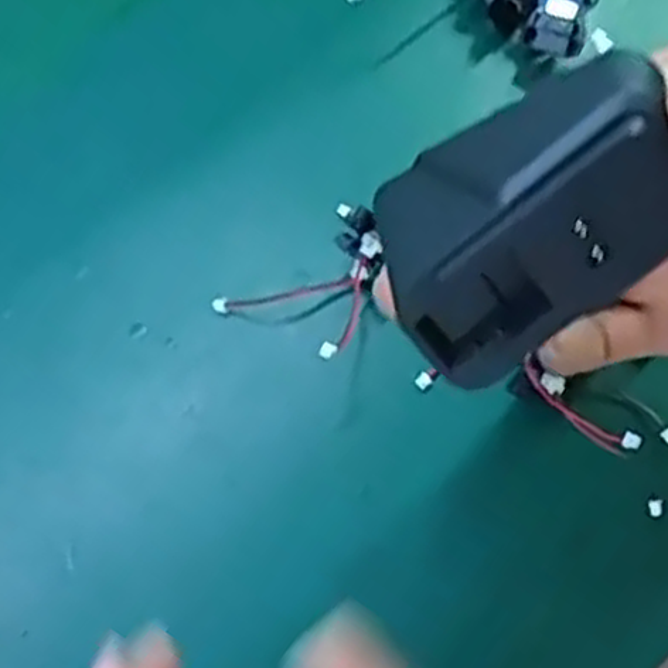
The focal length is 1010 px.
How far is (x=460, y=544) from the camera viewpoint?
0.332 meters

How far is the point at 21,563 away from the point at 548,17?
0.849ft

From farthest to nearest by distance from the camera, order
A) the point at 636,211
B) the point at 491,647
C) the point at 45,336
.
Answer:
the point at 45,336
the point at 491,647
the point at 636,211

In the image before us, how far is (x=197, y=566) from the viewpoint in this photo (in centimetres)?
32.8

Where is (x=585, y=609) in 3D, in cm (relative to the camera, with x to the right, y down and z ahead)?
(8.5, 9.3, 32.9)

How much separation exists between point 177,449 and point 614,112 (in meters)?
0.198

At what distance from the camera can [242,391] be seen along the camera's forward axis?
345mm

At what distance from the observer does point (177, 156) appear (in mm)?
397

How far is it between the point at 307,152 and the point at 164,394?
0.106 meters

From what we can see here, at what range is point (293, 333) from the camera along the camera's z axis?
34.9 centimetres

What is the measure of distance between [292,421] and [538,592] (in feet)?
0.333

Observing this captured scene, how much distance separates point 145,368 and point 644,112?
209mm

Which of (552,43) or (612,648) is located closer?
(612,648)

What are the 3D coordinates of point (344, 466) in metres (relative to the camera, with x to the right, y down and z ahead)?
(0.004, 0.045, 0.336)

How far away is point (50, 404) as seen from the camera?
353 mm

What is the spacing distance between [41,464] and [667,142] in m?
0.234

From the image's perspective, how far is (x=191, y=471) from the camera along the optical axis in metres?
0.338

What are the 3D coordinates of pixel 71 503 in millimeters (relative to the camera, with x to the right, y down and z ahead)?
(-87, 57, 338)

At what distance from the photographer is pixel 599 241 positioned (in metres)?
0.198

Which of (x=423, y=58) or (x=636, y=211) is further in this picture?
(x=423, y=58)

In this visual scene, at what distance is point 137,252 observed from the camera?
14.67 inches

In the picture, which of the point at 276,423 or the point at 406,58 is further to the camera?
the point at 406,58

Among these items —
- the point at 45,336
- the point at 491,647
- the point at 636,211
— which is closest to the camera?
the point at 636,211
